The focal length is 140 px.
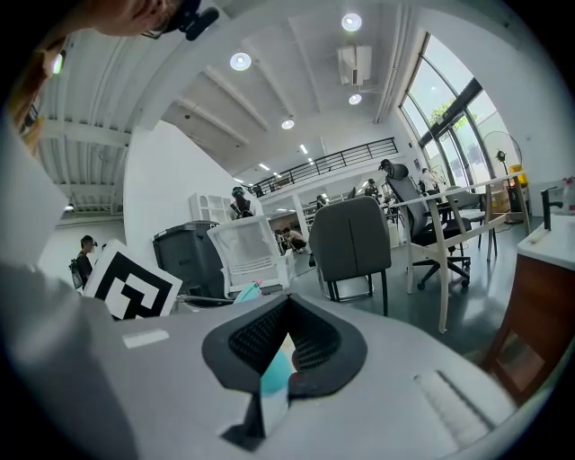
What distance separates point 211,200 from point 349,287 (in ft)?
9.359

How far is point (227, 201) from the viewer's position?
10.064ft

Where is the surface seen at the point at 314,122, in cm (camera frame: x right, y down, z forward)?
(102.0, -439.9, 473.7)

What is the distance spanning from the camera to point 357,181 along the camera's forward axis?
514.4 cm

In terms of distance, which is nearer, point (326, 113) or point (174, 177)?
point (174, 177)

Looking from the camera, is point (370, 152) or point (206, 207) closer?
point (206, 207)

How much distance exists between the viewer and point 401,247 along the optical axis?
6.632 feet

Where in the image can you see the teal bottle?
[246,290]

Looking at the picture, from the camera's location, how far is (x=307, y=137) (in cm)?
505.5

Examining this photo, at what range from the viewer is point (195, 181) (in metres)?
2.461

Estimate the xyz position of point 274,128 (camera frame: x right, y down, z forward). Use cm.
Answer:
(-66.1, -445.2, 517.3)

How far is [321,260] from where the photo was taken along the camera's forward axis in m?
0.674

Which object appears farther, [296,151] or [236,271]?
[296,151]

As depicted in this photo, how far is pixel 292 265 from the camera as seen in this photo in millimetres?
1109

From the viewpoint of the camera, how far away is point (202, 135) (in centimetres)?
446.9

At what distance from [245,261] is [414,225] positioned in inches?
52.76

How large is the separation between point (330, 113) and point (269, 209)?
5.124 metres

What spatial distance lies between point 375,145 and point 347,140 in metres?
1.114
